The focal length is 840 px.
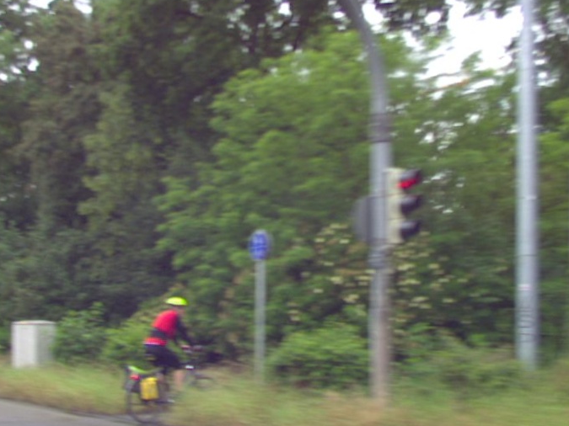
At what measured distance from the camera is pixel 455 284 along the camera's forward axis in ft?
56.7

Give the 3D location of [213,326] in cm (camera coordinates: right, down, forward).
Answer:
(-167, 259, 1964)

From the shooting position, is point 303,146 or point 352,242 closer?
point 352,242

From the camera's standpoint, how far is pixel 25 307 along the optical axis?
94.1ft

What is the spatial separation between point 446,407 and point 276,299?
31.5ft

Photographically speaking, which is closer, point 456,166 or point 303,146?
point 456,166

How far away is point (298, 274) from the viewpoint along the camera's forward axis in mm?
19225

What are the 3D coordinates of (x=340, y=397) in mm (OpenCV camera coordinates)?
(663, 2120, 9863)

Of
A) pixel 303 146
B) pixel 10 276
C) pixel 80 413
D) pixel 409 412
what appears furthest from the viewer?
pixel 10 276

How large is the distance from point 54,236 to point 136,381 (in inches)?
872

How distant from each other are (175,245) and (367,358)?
34.9 ft

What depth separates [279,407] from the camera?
10360 mm

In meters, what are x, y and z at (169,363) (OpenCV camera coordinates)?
(-1.72, 2.16, 12.24)

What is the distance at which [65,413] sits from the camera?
523 inches

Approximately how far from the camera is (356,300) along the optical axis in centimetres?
1720

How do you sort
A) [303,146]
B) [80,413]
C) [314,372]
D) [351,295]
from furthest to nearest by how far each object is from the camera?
1. [303,146]
2. [351,295]
3. [80,413]
4. [314,372]

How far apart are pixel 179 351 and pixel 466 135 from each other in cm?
957

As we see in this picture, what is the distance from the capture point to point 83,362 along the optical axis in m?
15.7

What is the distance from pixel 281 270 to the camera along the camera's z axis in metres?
18.0

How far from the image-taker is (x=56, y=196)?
31290 mm

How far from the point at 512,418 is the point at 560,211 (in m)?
11.1

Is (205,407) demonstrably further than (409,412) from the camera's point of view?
Yes

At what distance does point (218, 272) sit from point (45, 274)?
12.1 meters
